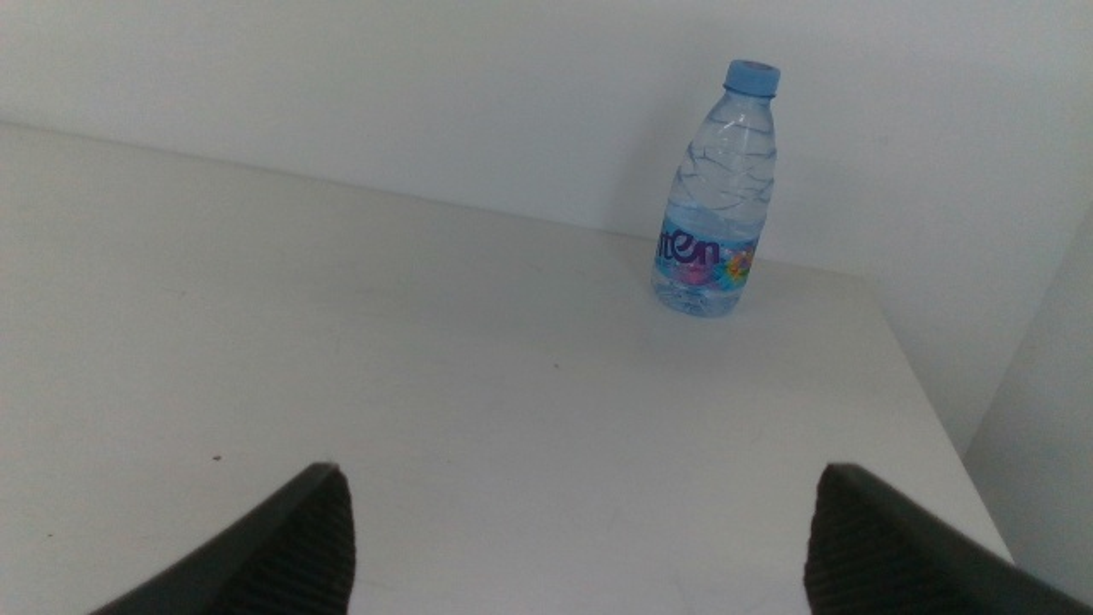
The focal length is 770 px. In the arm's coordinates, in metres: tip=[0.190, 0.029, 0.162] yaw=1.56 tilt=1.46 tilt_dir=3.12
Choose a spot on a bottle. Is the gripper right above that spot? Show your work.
Bottle: pixel (719, 197)
Going straight down, the gripper lands: below the image
Offset right in the image ≈ 0.113 m
Offset up in the image ≈ 0.387 m
Image right, in the arm's axes = (cos(yaw), sin(yaw)) = (cos(1.56), sin(1.56)) = (0.011, 1.000)
Image up, in the arm's axes = (-sin(yaw), cos(yaw)) = (-1.000, 0.011)
Move = offset right * image right + offset up * image up = 0.113 * (0.011, 1.000) + 0.387 * (-1.000, 0.011) = (-0.386, 0.117) m
New position = tip + move = (0.190, 0.029) + (-0.386, 0.117) = (-0.196, 0.146) m
Length of the move = sqrt((-0.386)^2 + 0.117^2) = 0.403 m
Lined up (within 0.02 m)? 0.403 >= 0.02, so no
